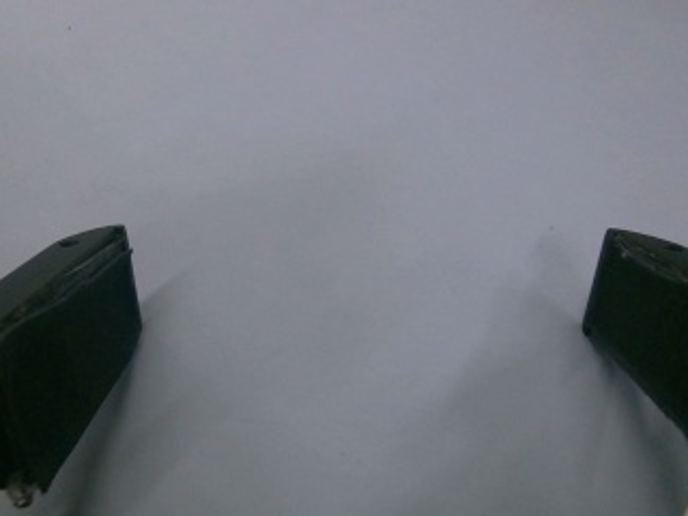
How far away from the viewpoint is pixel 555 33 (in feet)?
0.53

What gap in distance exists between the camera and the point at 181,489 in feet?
0.26

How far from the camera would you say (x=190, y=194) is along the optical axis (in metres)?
0.12

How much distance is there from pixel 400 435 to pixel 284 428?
2.2cm

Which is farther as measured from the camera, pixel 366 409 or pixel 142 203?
pixel 142 203

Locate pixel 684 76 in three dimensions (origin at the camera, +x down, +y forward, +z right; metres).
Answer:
(-0.058, 0.152, 0.109)

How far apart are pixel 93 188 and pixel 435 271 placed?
0.285 ft

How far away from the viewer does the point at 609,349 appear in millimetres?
91

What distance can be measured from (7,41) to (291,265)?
12.6 centimetres

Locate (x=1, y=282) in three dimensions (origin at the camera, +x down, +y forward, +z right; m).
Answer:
(0.004, 0.066, -0.050)

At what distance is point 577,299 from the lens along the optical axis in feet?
0.35

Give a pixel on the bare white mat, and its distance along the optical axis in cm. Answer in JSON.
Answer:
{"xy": [349, 162], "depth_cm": 12.4}

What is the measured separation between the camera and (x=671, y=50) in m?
0.16

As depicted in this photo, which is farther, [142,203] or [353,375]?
[142,203]

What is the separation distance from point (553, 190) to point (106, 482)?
0.393 feet

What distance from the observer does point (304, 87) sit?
0.14 metres

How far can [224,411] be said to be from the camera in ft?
0.29

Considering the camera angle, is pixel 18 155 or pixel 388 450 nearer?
pixel 388 450
